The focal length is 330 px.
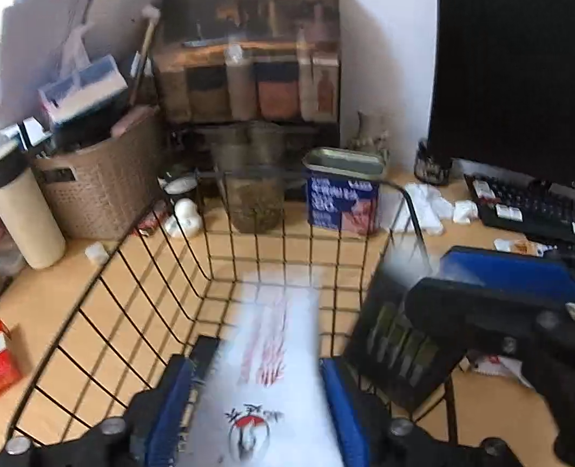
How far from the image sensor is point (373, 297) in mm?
118

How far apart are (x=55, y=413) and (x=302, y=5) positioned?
1.714 feet

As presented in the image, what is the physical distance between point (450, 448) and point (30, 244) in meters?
0.470

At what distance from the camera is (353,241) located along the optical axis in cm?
39.6

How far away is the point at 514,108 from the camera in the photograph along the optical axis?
31.5 cm

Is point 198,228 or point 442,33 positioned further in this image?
point 198,228

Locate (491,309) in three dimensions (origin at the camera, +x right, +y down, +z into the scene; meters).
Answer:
(0.059, 0.020, 0.081)

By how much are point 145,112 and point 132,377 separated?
32.8cm

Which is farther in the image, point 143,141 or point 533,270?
point 143,141

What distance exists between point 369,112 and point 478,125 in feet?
0.569

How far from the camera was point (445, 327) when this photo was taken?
0.092 meters

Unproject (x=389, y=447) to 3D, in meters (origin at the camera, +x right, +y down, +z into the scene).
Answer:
(0.027, 0.052, 0.068)

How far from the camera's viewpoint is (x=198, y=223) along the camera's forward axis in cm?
40.9

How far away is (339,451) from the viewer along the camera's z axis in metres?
0.080

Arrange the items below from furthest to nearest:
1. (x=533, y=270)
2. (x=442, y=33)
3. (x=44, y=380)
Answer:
(x=442, y=33) → (x=44, y=380) → (x=533, y=270)

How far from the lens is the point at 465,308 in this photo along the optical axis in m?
0.087

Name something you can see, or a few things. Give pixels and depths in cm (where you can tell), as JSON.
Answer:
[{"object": "woven bin", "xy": [101, 184], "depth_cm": 35.4}, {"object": "black wire basket", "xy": [129, 298]}, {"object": "white pouch", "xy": [264, 384], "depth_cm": 9.7}, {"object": "blue tin", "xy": [342, 195], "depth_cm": 37.3}, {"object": "counter", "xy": [42, 298], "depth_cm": 32.6}]

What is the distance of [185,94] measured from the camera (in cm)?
39.5
